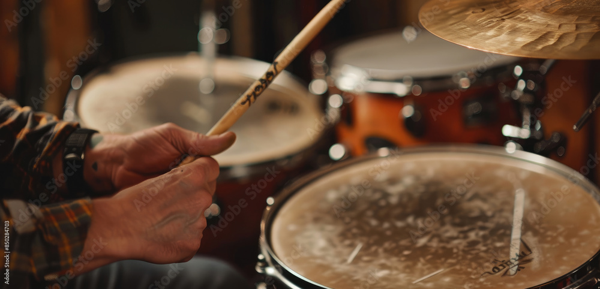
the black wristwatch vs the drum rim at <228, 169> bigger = the drum rim
